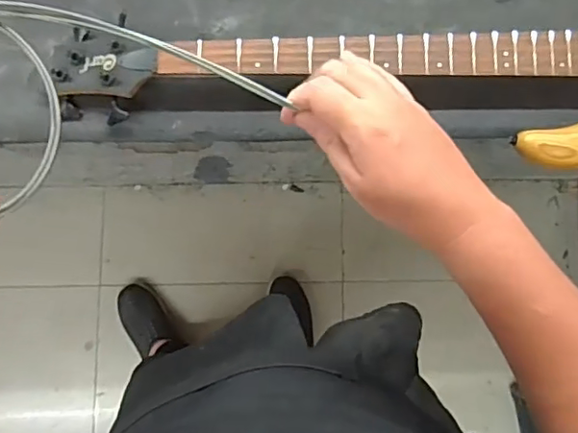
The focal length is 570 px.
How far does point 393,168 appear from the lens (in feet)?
1.21

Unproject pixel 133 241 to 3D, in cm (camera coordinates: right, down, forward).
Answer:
(-38.2, 5.7, 147.8)

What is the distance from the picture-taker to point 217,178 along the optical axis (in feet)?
4.82

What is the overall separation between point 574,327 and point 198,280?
119.2 centimetres

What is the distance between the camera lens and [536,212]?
4.901 feet

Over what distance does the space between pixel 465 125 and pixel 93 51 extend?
1.561 ft

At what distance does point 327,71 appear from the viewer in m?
0.39

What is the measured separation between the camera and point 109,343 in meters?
1.46

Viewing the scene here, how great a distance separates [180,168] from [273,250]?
0.32m

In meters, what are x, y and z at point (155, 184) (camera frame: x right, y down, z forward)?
(-0.331, -0.086, 1.478)

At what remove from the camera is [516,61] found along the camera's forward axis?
66.8 cm

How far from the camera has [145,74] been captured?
26.80 inches

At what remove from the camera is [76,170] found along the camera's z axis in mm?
1462

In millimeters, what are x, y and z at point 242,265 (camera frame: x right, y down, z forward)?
(-109, 119, 1471)

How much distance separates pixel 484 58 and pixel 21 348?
1.27 meters

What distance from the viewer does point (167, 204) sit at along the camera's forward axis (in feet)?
4.84
